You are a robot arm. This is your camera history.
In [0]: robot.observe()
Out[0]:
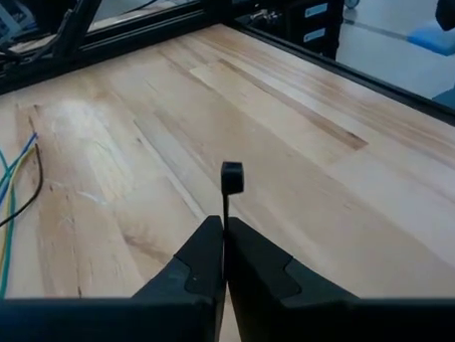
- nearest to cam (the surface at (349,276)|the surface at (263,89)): The surface at (349,276).
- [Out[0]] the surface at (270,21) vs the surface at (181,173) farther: The surface at (270,21).
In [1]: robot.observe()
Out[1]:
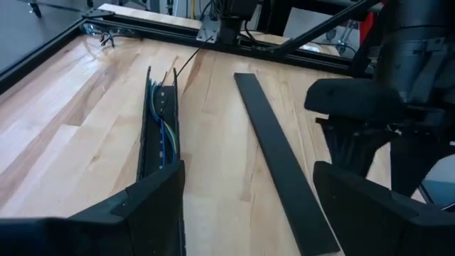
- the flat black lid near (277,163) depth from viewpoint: 37.6cm.
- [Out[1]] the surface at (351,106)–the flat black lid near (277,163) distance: 22.4cm.
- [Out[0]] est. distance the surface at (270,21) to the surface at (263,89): 24.6cm.
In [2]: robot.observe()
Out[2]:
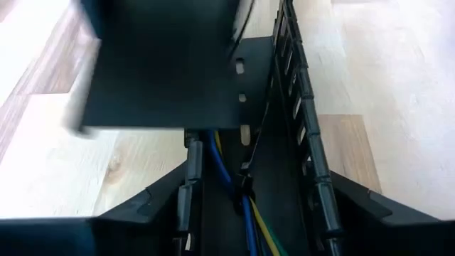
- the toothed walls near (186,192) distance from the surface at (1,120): 16.5cm.
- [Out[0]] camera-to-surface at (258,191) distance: 22.2cm.
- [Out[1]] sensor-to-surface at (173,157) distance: 34.7cm.
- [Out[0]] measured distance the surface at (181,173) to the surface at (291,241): 9.4cm.
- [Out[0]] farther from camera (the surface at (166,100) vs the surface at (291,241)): The surface at (166,100).
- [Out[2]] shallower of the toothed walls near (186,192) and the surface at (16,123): The toothed walls near (186,192).
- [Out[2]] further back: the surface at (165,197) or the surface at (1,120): The surface at (1,120).
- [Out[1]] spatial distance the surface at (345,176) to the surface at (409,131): 17.6cm.
